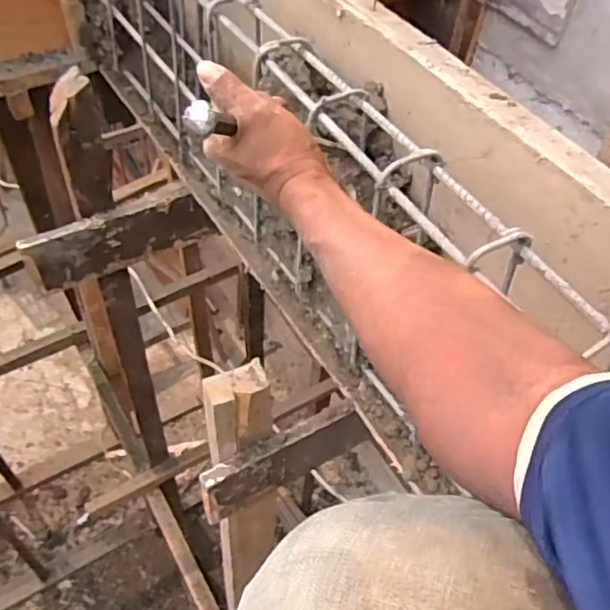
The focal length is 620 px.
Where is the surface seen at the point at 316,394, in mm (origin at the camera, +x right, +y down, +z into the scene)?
(42, 315, 2187)

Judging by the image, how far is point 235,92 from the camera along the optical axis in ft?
1.419

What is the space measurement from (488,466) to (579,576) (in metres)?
0.073

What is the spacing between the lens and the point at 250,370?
799 mm

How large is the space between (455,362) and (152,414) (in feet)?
5.325

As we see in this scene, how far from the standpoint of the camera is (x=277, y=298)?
1.023 meters

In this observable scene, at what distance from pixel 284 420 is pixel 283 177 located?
1.740 metres

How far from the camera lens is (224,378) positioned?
2.565 feet

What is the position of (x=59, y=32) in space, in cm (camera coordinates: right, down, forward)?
(-53.3, -59.2, 135.2)

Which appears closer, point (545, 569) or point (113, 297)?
point (545, 569)

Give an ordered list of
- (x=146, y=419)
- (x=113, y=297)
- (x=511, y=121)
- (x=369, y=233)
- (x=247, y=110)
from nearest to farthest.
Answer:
(x=369, y=233), (x=247, y=110), (x=511, y=121), (x=113, y=297), (x=146, y=419)

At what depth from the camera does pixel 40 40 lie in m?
1.341

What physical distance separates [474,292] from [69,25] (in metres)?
1.280

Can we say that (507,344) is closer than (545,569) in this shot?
No

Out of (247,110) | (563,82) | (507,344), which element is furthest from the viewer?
(563,82)

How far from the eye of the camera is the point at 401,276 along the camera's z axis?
33.5 cm

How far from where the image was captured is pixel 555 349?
0.289 m

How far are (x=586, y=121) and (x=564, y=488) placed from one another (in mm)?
1614

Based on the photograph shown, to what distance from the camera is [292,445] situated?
0.876m

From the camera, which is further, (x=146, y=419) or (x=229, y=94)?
(x=146, y=419)

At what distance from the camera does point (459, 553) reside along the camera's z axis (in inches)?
7.62

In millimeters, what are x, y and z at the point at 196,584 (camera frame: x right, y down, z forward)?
(-319, 821, 1825)

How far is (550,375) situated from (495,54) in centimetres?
171.2
